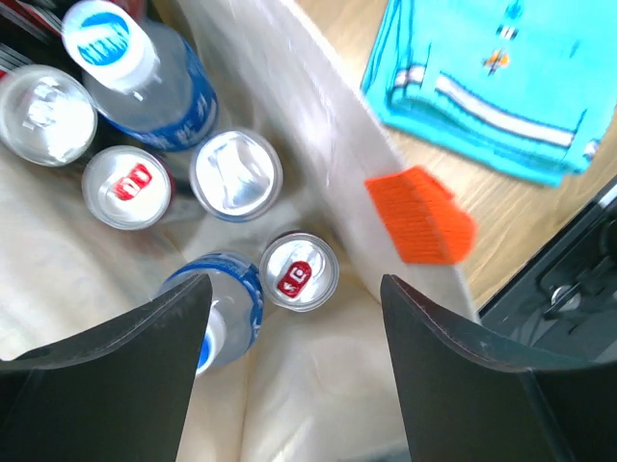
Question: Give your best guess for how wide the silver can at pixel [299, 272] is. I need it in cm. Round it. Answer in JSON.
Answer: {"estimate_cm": 5}

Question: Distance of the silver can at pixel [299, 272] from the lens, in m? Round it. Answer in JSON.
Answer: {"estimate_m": 0.24}

